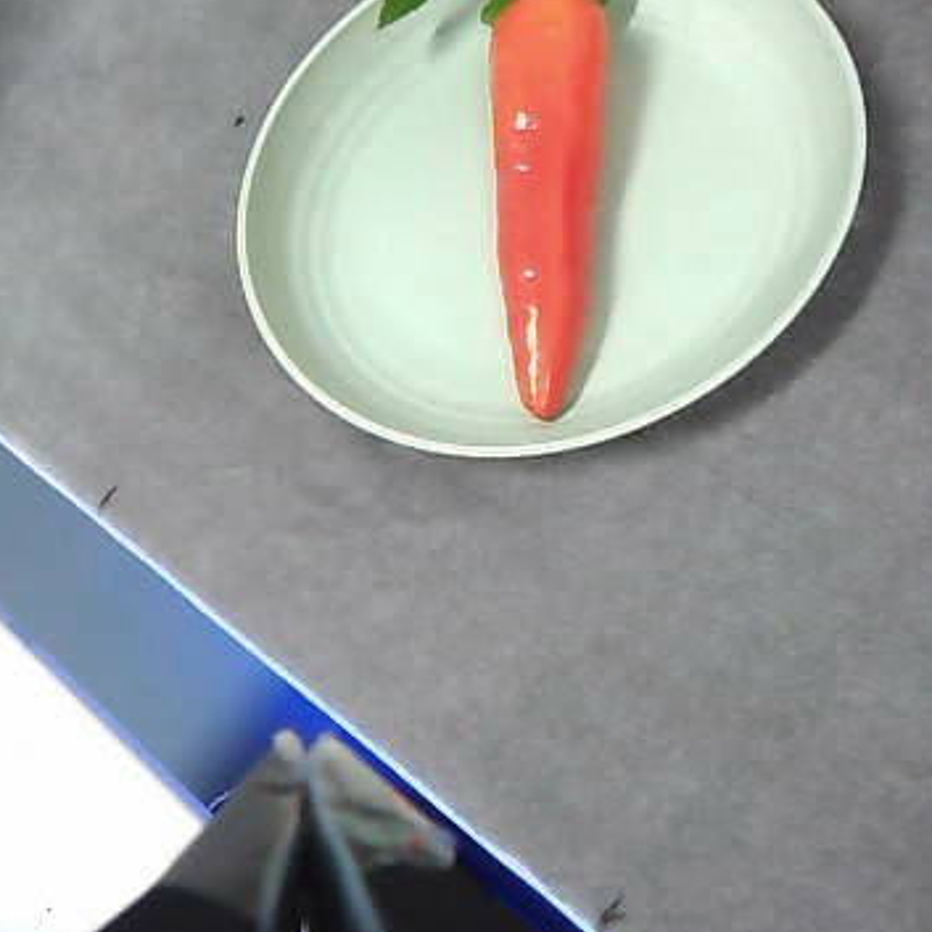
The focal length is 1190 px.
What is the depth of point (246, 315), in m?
0.429
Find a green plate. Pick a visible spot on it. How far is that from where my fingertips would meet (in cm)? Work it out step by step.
Where the fingertips would meet: at (307, 775), depth: about 13.4 cm
Green plate: at (737, 99), depth: about 38.5 cm
Ahead = object depth - fingertip depth = 38.5 - 13.4 = 25.1 cm
Right of the fingertips: about 13.8 cm
Down from the fingertips: about -17.0 cm
Total distance = sqrt(ahead^2 + right^2 + down^2) = sqrt(25.1^2 + 13.8^2 + (-17.0)^2) = 33.3 cm
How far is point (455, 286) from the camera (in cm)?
40.2
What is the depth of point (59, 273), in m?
0.463
